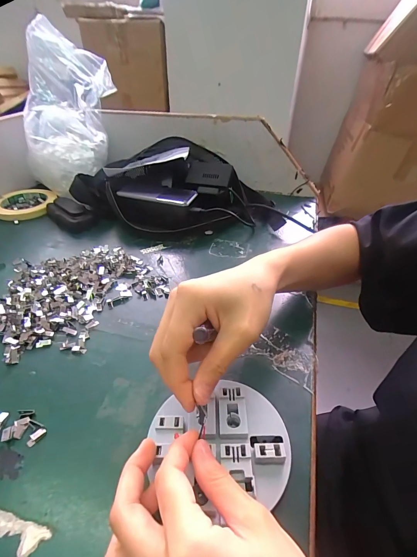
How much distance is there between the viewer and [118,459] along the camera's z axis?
0.750 feet

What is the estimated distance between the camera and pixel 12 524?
19.5 centimetres

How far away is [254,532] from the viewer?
0.477ft

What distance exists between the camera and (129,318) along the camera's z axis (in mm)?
342

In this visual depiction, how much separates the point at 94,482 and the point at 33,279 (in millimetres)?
256

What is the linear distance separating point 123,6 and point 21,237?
4.662ft

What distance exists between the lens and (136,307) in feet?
1.17

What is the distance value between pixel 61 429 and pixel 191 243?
298 millimetres

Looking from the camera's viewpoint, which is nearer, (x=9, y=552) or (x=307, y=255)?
(x=9, y=552)

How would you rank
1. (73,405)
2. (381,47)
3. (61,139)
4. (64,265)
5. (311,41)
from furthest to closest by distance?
(311,41) → (381,47) → (61,139) → (64,265) → (73,405)

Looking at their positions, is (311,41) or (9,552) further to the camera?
(311,41)

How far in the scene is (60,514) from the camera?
199 mm

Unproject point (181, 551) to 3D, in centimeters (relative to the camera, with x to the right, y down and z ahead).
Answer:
(-1.2, 11.8, 13.1)

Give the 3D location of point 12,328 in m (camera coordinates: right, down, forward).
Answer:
(-0.206, 0.052, 0.317)

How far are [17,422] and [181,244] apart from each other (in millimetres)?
297

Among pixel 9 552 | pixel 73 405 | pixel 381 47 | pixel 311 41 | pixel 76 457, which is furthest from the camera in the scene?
pixel 311 41

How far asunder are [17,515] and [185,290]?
0.607 feet

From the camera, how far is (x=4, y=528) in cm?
19.3

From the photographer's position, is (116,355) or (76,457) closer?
(76,457)

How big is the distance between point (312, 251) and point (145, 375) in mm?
200

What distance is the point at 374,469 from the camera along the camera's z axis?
0.28 m

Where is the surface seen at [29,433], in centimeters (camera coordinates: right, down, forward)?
(-14.2, 12.3, 23.8)

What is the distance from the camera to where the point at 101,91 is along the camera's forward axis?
0.51 metres
